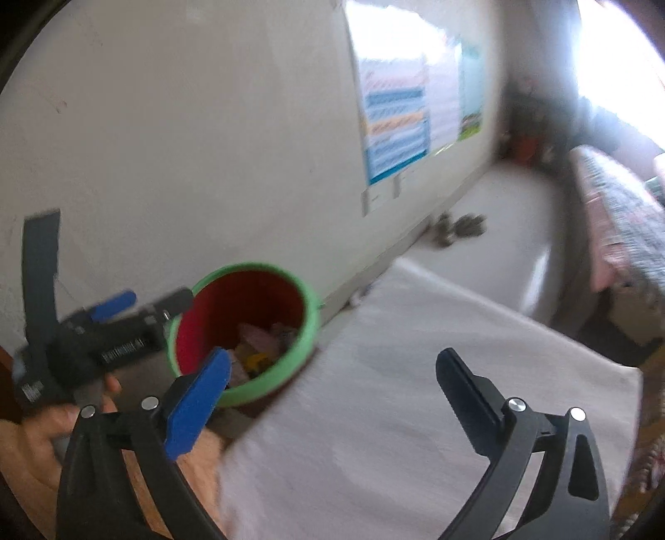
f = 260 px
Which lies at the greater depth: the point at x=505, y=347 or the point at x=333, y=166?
Out of the point at x=505, y=347 and the point at x=333, y=166, the one further from the camera is the point at x=333, y=166.
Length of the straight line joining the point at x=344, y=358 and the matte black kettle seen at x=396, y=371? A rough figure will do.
I can't tell, because I don't see any matte black kettle.
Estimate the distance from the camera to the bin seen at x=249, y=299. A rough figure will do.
In camera coordinates, the bin seen at x=249, y=299 has a depth of 47 cm.
